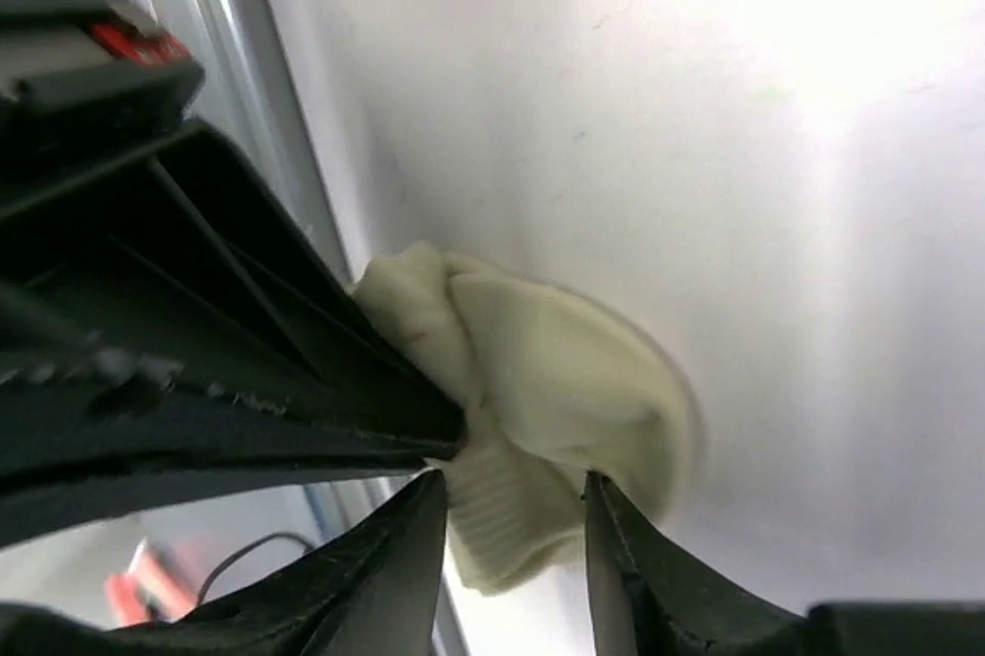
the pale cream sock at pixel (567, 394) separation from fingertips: 3 centimeters.
